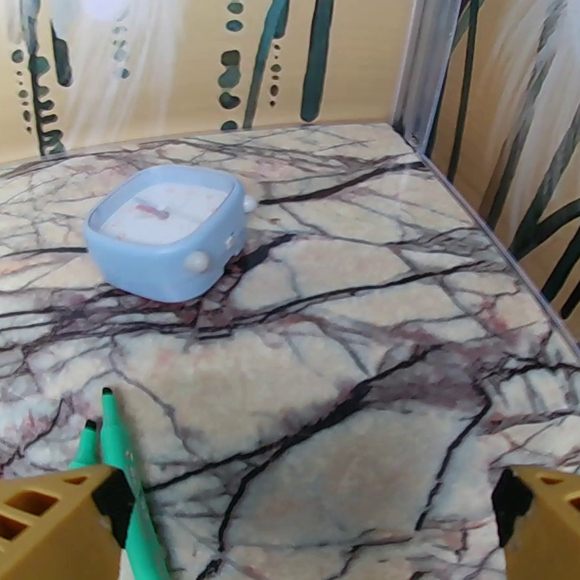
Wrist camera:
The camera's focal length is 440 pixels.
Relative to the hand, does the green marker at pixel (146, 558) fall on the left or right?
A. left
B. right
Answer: A.
